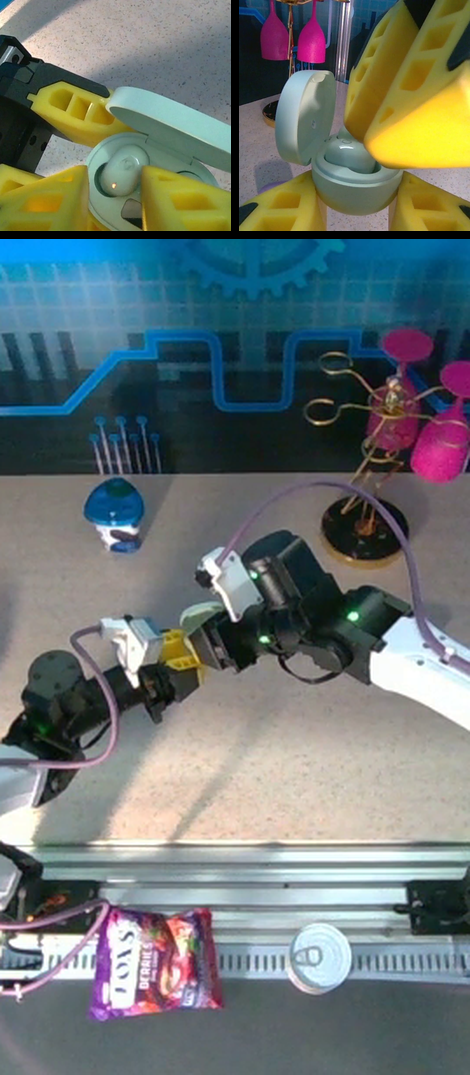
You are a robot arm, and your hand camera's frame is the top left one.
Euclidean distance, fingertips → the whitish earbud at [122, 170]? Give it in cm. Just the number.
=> 0.6
